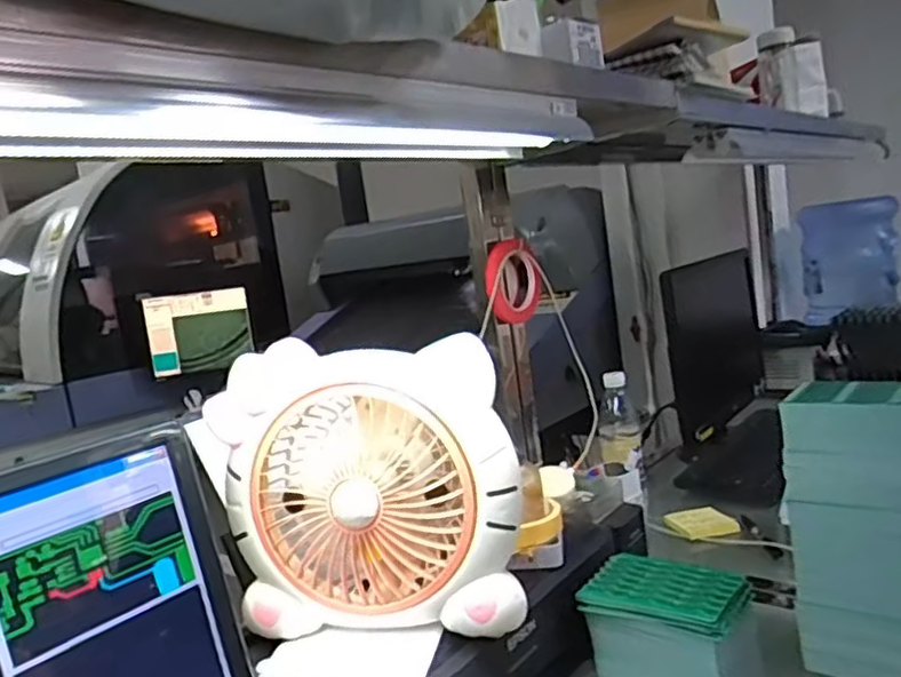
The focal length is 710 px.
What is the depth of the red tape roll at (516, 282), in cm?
100.7
